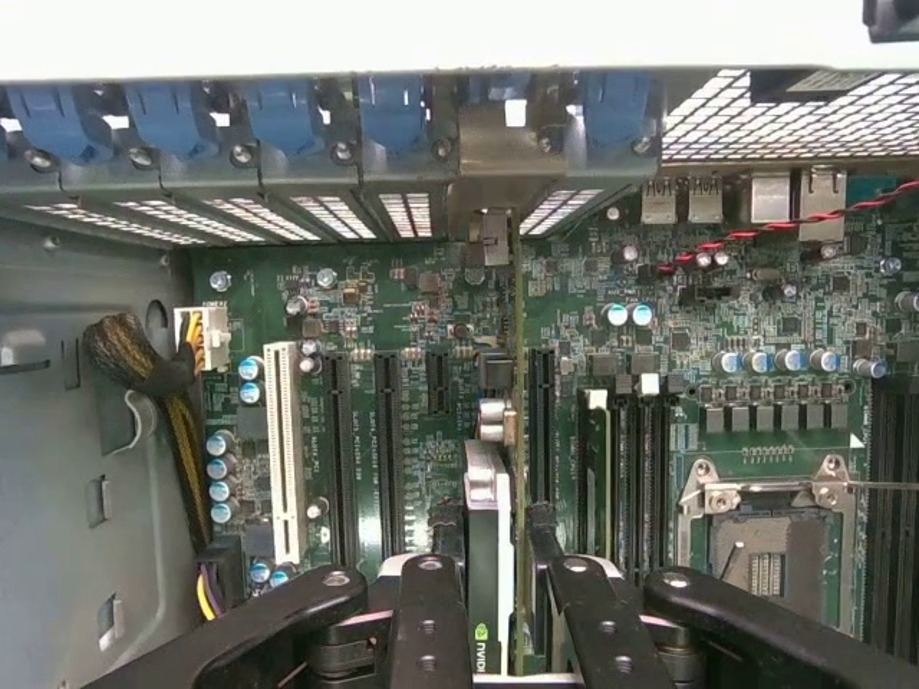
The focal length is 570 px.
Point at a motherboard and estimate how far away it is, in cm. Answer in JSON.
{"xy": [700, 394], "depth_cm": 23.1}
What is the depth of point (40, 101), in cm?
9.8
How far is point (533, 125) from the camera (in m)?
0.115
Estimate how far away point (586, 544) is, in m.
0.230
